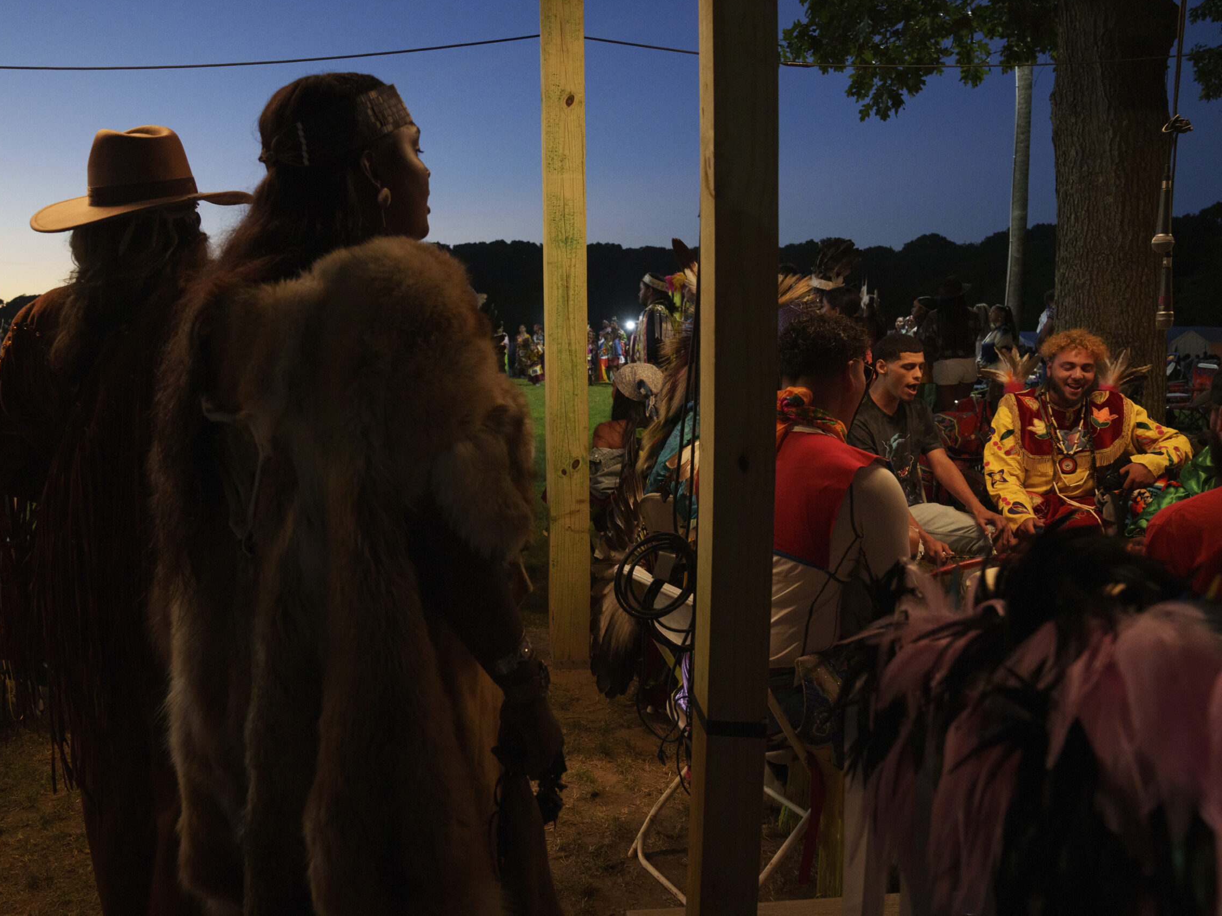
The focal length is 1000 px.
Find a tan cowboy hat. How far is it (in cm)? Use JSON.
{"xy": [131, 180], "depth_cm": 183.3}
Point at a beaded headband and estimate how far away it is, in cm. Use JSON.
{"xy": [340, 129], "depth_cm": 144.5}
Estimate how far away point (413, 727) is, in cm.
132.3
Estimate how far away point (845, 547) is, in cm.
209.5
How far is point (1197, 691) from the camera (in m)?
0.97
